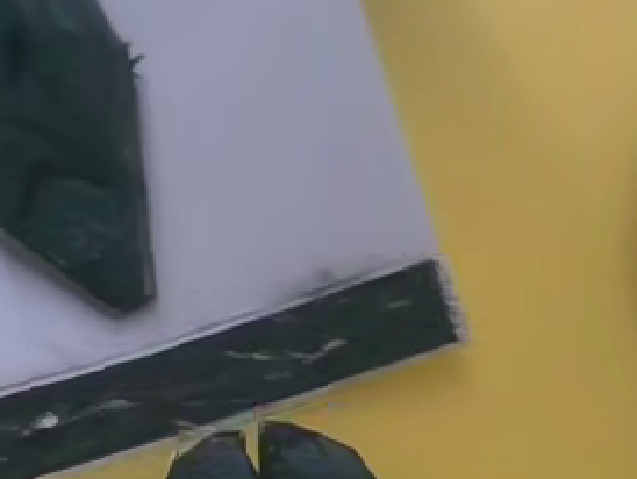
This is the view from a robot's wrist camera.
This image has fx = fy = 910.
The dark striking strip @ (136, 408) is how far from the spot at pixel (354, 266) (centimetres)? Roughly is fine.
A straight line from the spot at pixel (354, 266) to the dark striking strip @ (136, 408) would be 3 centimetres long.
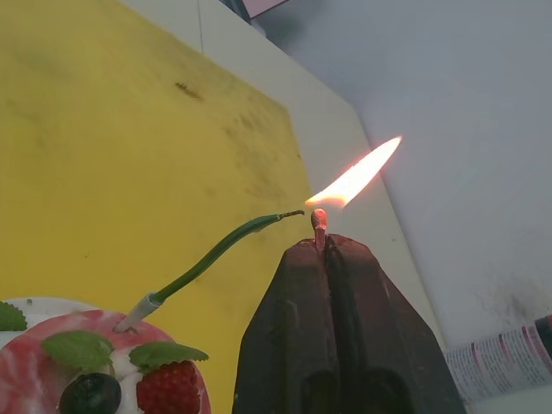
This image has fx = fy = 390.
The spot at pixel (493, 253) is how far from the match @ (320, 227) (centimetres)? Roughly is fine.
A straight line from the match @ (320, 227) to the spot at pixel (493, 253) would be 55 centimetres long.
